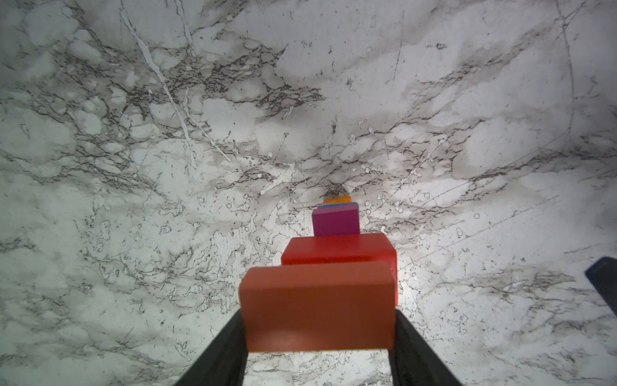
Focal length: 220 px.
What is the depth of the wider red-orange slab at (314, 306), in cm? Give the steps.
Real size ≈ 5.9 cm
Edges: (241, 307), (394, 305)
Size in pixels = √((394 - 241)² + (307 - 305)²) = 153 px
Depth = focal length · real size / size in pixels = 220 · 5.9 / 153 = 8.5 cm
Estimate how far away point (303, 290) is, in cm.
8.2
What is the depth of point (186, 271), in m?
0.257
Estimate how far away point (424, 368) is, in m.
0.064
